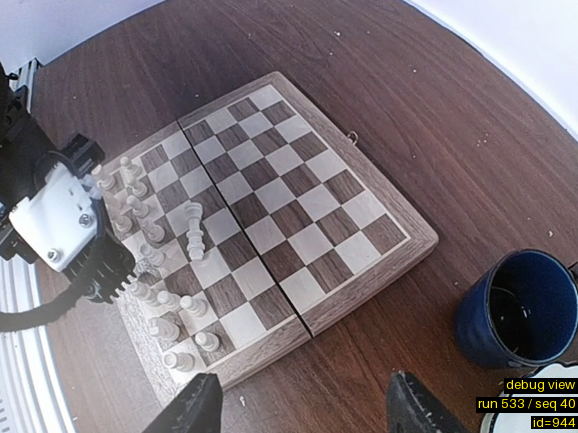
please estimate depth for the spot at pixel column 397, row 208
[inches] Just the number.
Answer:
12.4
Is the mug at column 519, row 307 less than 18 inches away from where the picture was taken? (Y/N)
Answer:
Y
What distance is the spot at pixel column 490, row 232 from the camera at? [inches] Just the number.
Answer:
12.5
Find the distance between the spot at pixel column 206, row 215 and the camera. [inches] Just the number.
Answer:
13.0
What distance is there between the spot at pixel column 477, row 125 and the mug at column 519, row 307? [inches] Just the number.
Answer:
9.1
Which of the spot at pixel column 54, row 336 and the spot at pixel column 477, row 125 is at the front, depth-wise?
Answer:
spot at pixel column 54, row 336
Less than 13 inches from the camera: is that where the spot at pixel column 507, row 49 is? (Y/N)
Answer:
N
